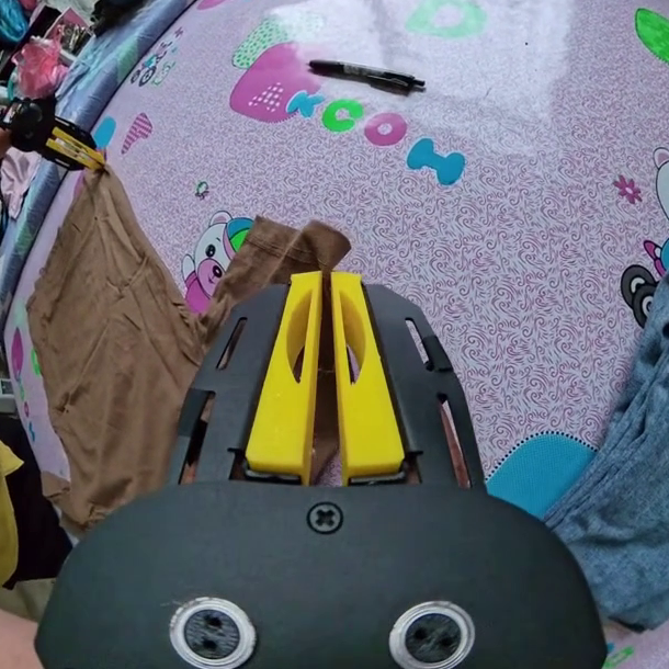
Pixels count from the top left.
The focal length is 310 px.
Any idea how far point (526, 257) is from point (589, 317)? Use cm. 7 cm
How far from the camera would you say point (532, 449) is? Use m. 0.21 m
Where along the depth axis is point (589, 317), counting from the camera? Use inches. 8 in
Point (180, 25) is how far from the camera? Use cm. 46 cm
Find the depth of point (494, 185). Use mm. 229 mm
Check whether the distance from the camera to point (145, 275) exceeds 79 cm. no
